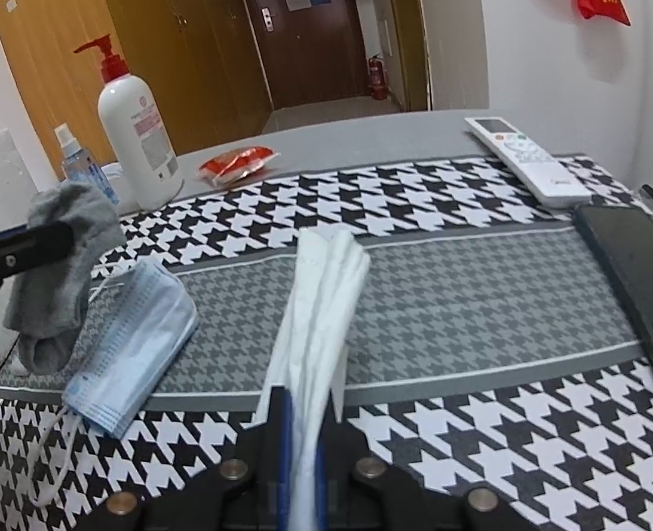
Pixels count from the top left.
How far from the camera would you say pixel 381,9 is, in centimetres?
It's roughly 258.7 centimetres from the lens.
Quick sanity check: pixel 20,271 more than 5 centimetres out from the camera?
Yep
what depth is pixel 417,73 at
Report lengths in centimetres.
It's about 237.7 centimetres away.
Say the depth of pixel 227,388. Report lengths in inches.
It's roughly 6.6 inches from the lens.
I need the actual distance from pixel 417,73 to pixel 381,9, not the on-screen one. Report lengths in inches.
Close to 33.7 inches.
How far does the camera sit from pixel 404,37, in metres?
It's 2.224 metres away.
